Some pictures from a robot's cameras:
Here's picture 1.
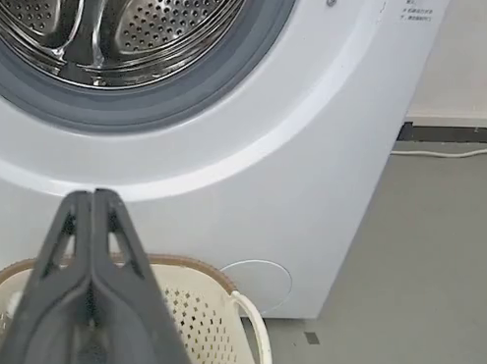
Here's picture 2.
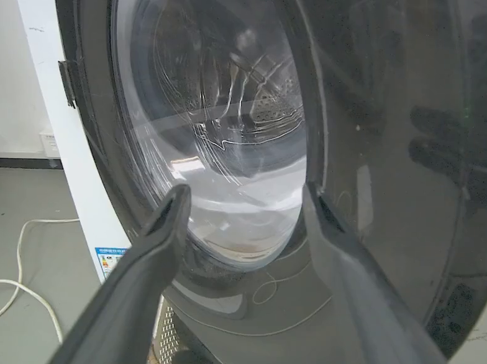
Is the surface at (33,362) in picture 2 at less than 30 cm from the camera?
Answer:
No.
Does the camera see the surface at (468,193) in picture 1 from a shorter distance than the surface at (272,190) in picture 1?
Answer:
No.
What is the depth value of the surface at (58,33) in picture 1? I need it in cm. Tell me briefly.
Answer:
Close to 76.2 cm.
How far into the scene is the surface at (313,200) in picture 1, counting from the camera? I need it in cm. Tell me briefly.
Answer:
58.4 cm from the camera.
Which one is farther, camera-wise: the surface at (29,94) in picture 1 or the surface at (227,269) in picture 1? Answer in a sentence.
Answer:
The surface at (227,269) in picture 1 sits farther back.
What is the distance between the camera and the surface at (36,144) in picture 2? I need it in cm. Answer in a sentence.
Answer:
I'd say 111.4 cm.
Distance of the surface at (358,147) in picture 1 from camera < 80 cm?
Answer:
Yes.
